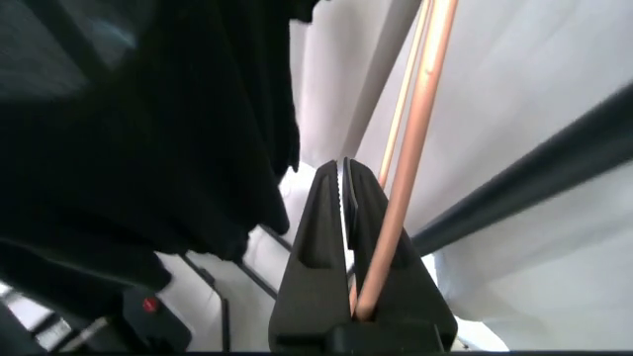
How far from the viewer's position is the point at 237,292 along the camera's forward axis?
1.01 meters

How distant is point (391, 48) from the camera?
1.978ft
